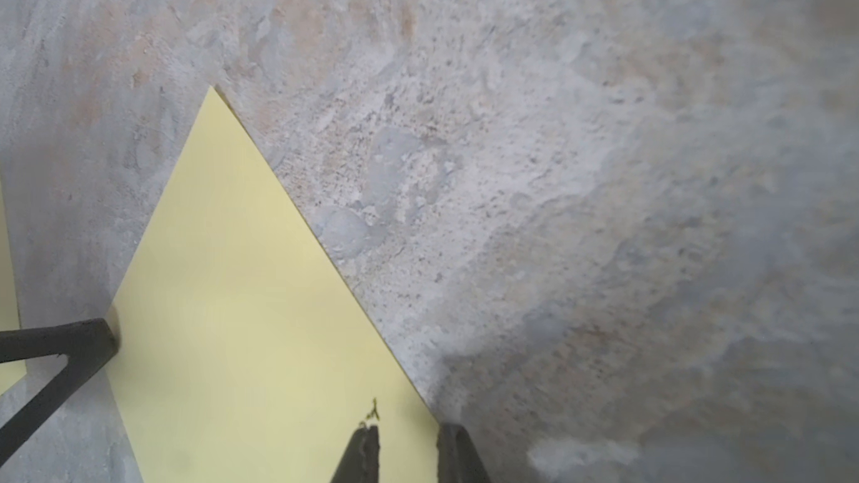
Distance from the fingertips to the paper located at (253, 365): 2.9 inches.
